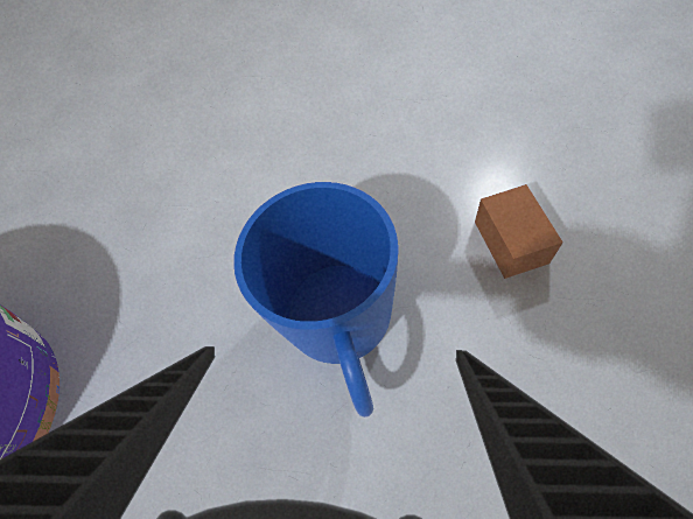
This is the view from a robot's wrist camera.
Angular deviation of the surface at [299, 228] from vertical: 4 degrees
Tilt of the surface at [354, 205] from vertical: 2 degrees
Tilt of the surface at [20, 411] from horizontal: 84 degrees
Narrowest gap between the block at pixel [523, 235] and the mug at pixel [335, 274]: 0.084 m
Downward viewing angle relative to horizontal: 63 degrees
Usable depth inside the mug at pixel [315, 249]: 0.097 m
